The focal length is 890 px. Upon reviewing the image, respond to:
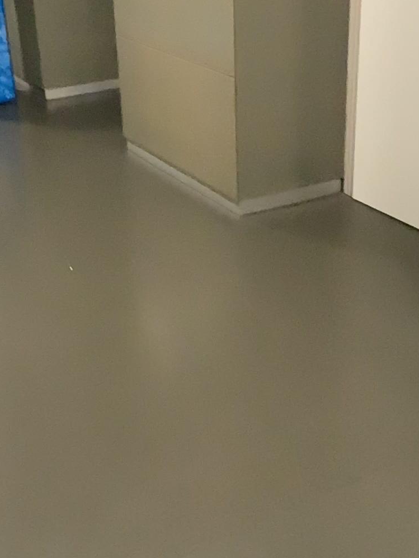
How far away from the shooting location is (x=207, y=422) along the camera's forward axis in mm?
2396

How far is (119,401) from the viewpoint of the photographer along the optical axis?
2486 millimetres

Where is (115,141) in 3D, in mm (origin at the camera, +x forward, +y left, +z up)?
(4508, 481, 706)

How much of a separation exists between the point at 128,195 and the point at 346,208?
3.03ft

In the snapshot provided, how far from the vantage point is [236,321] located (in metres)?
2.84

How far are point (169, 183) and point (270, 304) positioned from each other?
3.83ft

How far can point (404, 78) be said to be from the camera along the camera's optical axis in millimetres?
3235

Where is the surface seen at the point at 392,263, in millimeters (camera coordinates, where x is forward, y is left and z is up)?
(3173, -637, 58)

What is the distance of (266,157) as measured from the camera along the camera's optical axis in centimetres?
352

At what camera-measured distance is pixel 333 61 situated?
3522 mm

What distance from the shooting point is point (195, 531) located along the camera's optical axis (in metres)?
2.03

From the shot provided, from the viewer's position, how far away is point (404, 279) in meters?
3.07

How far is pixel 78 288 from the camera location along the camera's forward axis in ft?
10.1

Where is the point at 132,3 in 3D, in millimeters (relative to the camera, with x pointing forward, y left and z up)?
(3843, 338, 1219)

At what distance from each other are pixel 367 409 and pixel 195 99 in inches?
65.6
